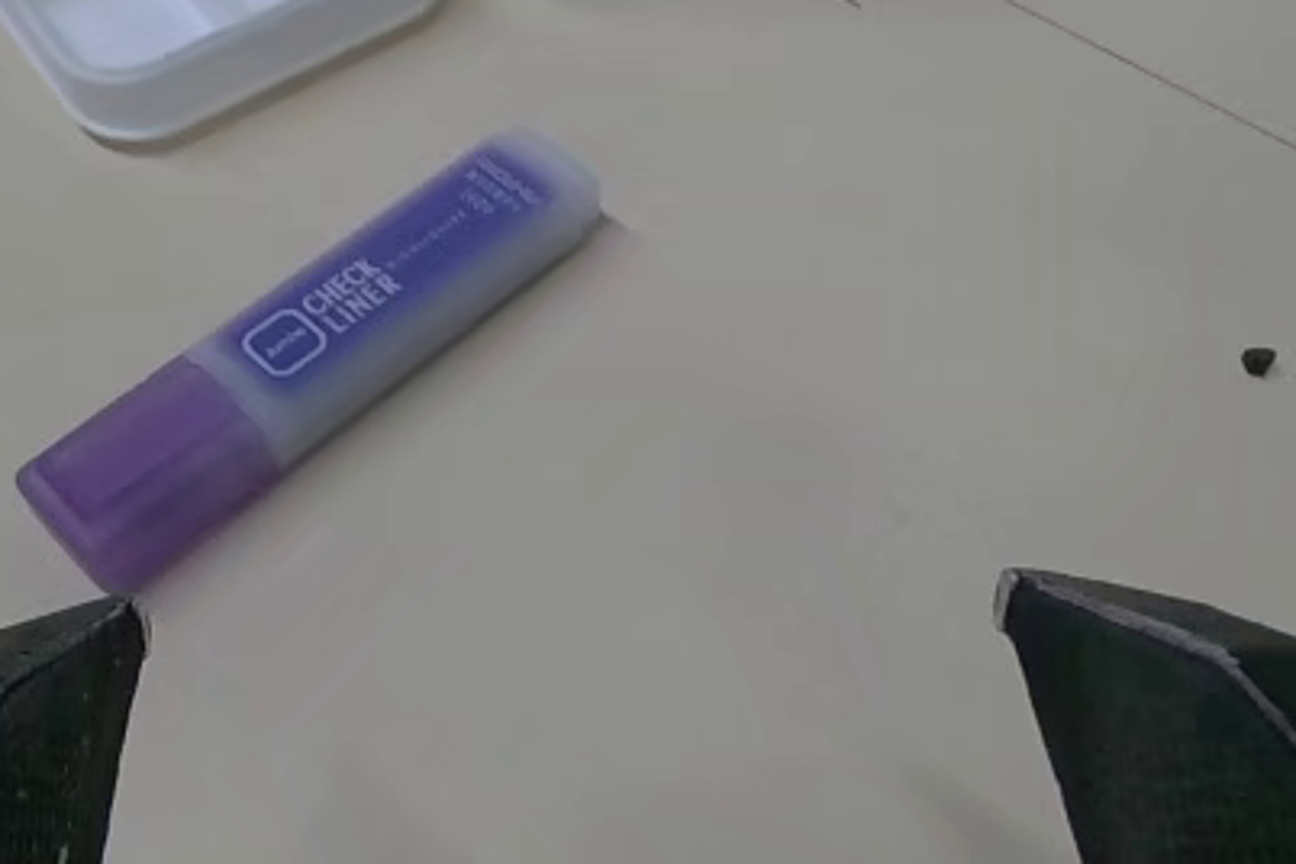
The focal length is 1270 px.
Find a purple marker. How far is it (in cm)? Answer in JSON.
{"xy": [156, 472], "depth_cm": 20.1}
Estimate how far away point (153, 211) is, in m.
0.248
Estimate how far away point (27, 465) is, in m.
0.202
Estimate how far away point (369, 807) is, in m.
0.180
